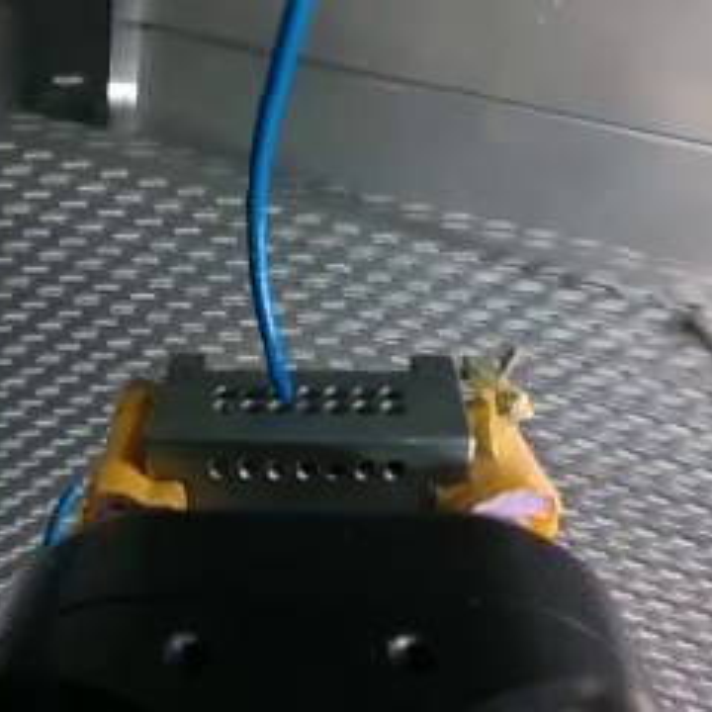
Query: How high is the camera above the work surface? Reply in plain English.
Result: It's 42.7 cm up.
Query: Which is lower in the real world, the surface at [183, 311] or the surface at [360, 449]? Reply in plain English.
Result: It's the surface at [183, 311].
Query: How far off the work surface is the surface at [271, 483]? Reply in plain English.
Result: It's 32.4 cm up.
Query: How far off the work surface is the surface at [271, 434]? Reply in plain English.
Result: Its height is 32.3 cm.
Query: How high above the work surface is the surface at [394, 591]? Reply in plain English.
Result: It's 36.1 cm up.
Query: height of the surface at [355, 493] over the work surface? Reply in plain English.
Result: It's 32.3 cm up.
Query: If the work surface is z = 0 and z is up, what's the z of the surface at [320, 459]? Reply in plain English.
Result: It's 32.3 cm up.
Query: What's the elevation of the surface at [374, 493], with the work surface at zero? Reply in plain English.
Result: It's 32.2 cm up.
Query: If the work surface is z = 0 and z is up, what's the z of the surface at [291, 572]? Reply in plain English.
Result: It's 36.0 cm up.
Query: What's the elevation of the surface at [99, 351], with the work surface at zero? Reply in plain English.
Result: It's 0.0 cm up.
